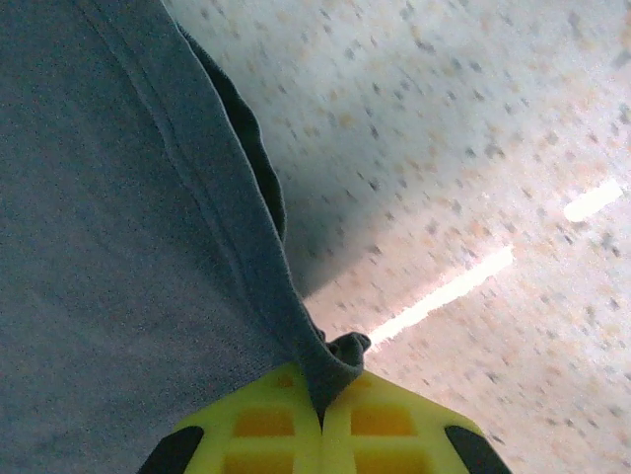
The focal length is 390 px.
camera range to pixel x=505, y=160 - 0.115 m.
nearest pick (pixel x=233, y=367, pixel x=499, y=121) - Pixel x=499, y=121.
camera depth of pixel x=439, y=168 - 0.120 m.
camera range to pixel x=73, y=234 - 0.150 m.
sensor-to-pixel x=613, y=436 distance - 0.140 m.
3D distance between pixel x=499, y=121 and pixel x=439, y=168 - 0.021 m.
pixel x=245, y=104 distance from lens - 0.127 m.
